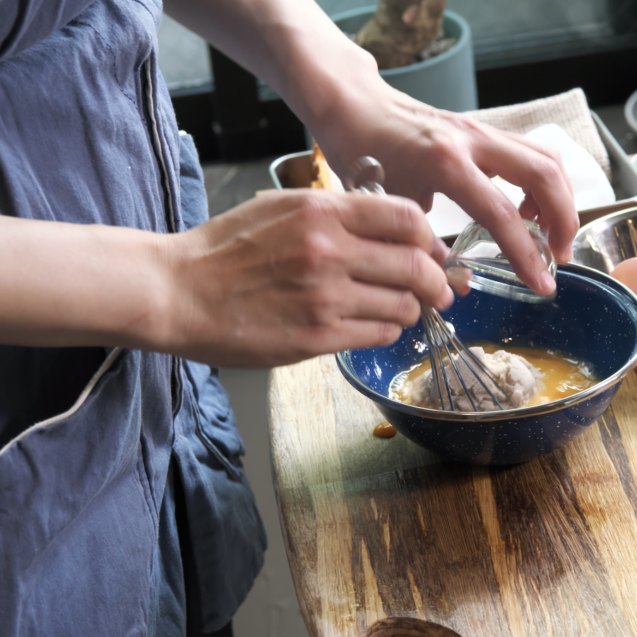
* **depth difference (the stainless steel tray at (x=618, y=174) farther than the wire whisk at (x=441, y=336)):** 249mm
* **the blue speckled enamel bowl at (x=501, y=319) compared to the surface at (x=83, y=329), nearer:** the surface at (x=83, y=329)
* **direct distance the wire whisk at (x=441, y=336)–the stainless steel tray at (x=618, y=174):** 302mm
